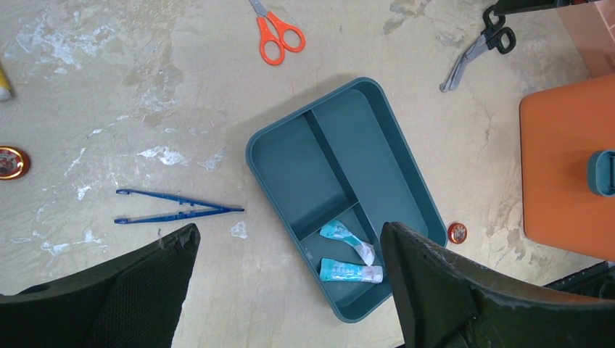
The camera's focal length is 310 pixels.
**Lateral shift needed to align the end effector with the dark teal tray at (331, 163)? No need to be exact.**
1 in to the right

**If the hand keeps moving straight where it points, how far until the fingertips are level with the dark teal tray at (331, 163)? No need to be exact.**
Approx. 6 in

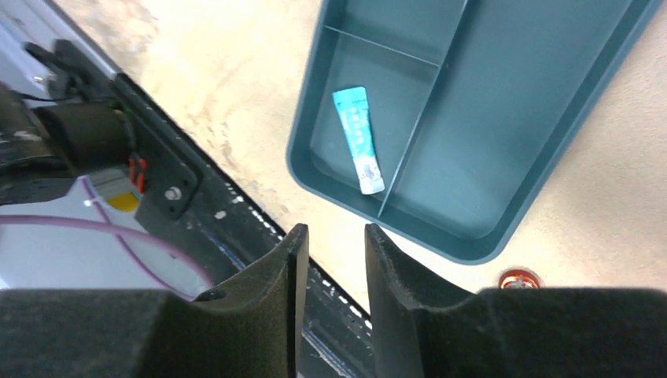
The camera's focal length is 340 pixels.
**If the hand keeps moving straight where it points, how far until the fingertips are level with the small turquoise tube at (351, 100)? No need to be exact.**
Approx. 5 in

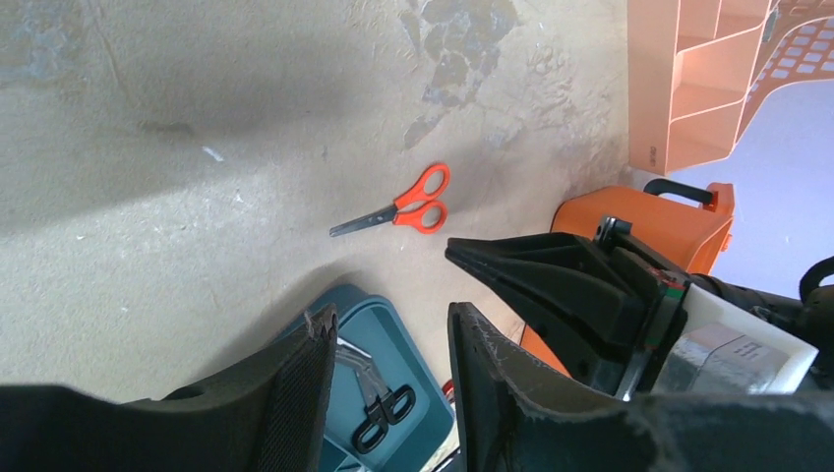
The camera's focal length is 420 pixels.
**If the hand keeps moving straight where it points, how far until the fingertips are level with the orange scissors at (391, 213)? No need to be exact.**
Approx. 4 in

